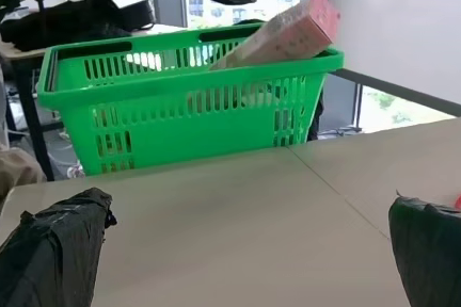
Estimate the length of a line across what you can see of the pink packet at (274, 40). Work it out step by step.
Physical span ≈ 5.5 cm
Edge pixels: (264, 23), (286, 59)
Span in the image = sqrt((286 - 264)^2 + (59 - 23)^2) = 42 px
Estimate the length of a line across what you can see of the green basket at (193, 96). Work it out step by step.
Physical span ≈ 34.5 cm
Edge pixels: (59, 112), (323, 81)
Span in the image = sqrt((323 - 59)^2 + (112 - 81)^2) = 266 px
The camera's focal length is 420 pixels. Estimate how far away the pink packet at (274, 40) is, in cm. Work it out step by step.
Depth = focal length * physical span / span in the image = 420 * 5.5 / 42 = 55.0 cm
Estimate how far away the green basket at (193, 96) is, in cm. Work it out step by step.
Depth = focal length * physical span / span in the image = 420 * 34.5 / 266 = 54.5 cm
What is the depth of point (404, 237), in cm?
9.4
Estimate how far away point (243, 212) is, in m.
0.45
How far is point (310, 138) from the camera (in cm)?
62.6
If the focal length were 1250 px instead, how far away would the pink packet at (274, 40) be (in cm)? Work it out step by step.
Depth = focal length * physical span / span in the image = 1250 * 5.5 / 42 = 163.7 cm
